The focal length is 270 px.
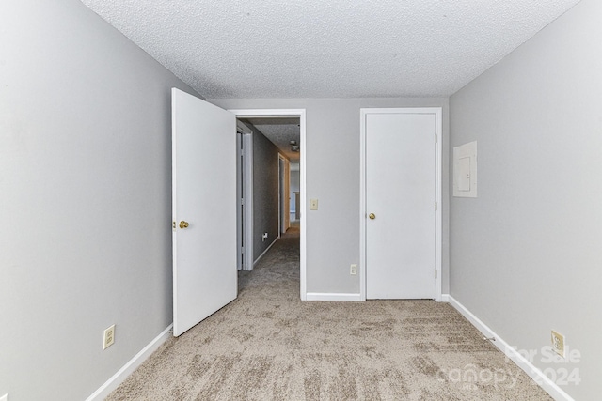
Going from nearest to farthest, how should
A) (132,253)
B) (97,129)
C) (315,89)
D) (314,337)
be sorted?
1. (97,129)
2. (132,253)
3. (314,337)
4. (315,89)

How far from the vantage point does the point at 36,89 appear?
1170 millimetres

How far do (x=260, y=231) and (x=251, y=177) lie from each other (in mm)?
1101

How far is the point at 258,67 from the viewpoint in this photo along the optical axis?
6.87ft

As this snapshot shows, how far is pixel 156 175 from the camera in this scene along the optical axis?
203 cm

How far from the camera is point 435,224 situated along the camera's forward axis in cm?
281

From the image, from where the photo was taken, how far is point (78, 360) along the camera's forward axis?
4.56 feet

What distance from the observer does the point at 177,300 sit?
210cm

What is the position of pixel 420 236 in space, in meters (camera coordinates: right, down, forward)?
(1.23, 0.37, 2.82)

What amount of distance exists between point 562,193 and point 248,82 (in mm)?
2292

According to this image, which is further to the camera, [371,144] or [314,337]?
[371,144]

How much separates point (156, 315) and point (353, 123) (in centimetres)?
242

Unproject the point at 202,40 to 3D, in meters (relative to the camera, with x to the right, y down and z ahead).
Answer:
(-0.62, -1.00, 1.72)

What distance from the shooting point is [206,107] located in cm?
236

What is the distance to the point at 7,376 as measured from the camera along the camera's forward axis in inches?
42.4

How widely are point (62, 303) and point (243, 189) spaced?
2822 millimetres

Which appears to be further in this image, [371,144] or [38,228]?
[371,144]

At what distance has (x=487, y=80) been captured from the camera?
2127 millimetres

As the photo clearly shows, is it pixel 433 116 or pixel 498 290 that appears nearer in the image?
pixel 498 290

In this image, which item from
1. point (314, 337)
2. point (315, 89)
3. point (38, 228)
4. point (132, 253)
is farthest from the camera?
point (315, 89)

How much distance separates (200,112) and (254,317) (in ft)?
6.07

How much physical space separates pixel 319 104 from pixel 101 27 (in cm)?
183

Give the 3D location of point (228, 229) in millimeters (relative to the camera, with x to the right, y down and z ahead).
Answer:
(-719, 288, 2705)
